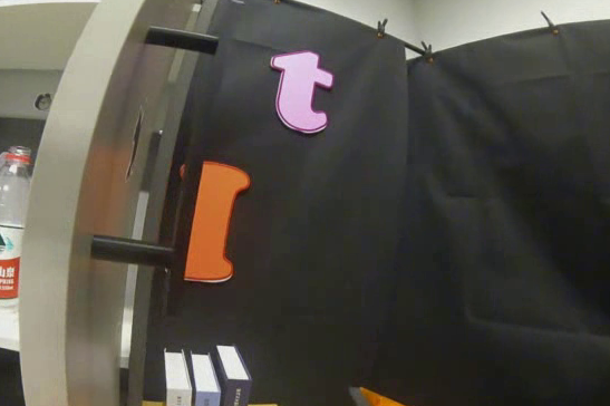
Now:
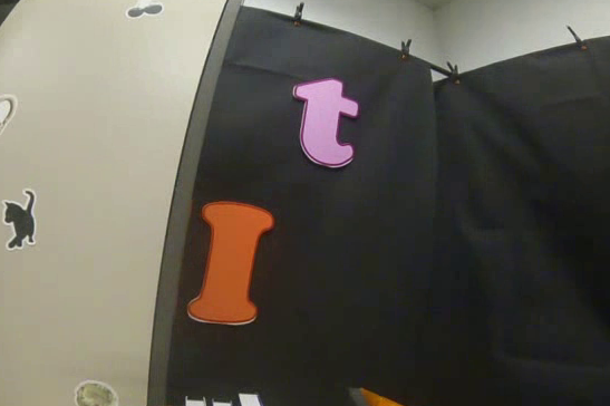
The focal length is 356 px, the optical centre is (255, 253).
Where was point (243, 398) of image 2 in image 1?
[221, 350]
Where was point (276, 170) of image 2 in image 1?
[252, 133]
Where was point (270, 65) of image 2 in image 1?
[250, 37]
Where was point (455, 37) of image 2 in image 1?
[432, 19]
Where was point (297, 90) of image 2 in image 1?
[274, 61]
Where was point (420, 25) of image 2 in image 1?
[399, 7]
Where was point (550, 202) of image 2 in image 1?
[519, 172]
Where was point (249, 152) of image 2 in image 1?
[226, 116]
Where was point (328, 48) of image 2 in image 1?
[306, 24]
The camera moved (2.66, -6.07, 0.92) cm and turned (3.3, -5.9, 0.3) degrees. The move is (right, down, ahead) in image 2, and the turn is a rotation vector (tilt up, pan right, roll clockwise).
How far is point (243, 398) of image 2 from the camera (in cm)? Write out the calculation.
Same point in image 1: (221, 350)
Lens distortion: too large to triangulate
Estimated depth ≈ 58.5 cm
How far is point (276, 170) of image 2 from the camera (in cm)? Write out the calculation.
Same point in image 1: (252, 133)
Lens distortion: too large to triangulate
Estimated depth ≈ 84.7 cm
